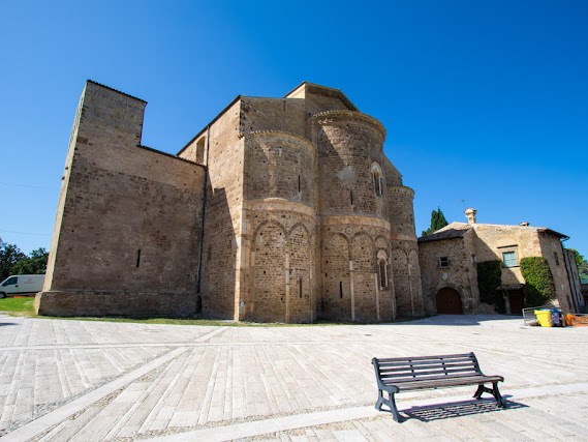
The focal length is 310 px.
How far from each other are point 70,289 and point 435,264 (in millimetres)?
24916

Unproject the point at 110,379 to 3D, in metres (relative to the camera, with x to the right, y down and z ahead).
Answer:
(-3.07, 2.64, 5.20)

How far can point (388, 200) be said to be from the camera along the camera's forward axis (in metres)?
23.2

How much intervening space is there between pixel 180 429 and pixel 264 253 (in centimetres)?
1256

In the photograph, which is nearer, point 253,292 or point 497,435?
point 497,435

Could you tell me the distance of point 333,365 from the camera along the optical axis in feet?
21.7

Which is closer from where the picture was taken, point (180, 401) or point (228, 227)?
point (180, 401)

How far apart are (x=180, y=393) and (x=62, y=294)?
13349 mm

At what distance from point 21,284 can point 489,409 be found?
1348 inches

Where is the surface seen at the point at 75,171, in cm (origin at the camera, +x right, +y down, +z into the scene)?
(-1105, -252, 1583)

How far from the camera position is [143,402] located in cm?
431

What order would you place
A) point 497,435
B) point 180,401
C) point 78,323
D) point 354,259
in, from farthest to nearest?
point 354,259, point 78,323, point 180,401, point 497,435

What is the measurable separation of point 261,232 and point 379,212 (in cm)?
834

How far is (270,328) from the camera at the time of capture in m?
13.0

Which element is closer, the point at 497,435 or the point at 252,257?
the point at 497,435

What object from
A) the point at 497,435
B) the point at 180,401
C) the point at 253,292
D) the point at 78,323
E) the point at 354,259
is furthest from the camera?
the point at 354,259

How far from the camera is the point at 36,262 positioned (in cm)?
4306

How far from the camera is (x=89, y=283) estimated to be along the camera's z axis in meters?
15.5

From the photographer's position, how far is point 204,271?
19.0 m

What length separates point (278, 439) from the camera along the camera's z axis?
11.0ft

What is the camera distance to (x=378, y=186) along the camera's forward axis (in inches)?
827

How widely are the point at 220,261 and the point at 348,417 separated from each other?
1425 cm

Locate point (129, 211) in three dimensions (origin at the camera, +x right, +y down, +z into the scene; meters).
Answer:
(-9.16, -0.52, 17.39)
